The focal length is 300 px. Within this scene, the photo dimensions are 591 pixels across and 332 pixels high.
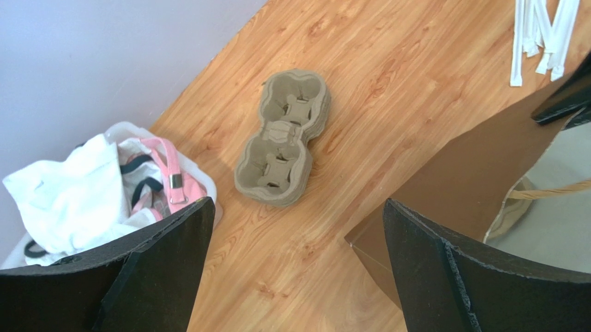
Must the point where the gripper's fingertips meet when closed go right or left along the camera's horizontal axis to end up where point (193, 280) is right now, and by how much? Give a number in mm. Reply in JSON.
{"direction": "left", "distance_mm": 42}

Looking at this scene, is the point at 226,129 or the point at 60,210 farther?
the point at 226,129

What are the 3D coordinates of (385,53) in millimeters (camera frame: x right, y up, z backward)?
(154, 207, -537)

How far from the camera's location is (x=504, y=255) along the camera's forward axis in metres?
0.082

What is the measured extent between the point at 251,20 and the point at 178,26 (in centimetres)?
16.8

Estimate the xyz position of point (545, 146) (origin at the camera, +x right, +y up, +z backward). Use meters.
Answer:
(0.136, 0.012, -0.164)

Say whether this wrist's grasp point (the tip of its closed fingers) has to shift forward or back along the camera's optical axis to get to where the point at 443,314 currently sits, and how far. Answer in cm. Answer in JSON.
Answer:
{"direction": "back", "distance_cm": 6.3}

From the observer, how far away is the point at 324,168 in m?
0.497

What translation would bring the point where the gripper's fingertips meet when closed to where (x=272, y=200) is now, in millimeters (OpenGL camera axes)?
(-37, -25, -273)

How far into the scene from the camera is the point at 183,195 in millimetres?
436

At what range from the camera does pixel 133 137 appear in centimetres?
49.2

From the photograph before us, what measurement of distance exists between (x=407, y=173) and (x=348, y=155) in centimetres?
9.7

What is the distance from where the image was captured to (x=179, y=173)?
43.0 cm

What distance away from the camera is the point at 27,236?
0.482 m

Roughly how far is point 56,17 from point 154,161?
23.6cm

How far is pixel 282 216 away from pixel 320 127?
0.155 meters

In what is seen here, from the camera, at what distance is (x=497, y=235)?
39.1 cm

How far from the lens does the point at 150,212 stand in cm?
44.6

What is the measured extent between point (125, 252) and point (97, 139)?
0.475m

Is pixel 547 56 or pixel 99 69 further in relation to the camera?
pixel 99 69

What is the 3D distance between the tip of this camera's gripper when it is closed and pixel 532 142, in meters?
0.149

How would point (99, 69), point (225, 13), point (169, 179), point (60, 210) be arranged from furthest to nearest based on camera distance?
point (225, 13) > point (99, 69) > point (60, 210) > point (169, 179)

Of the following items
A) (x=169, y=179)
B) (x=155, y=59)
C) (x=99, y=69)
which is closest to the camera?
(x=169, y=179)

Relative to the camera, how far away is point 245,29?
649 millimetres

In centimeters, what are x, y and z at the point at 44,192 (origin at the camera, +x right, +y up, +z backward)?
(-38.5, -3.6, -44.6)

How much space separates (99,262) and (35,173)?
520mm

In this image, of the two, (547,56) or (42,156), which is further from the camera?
(42,156)
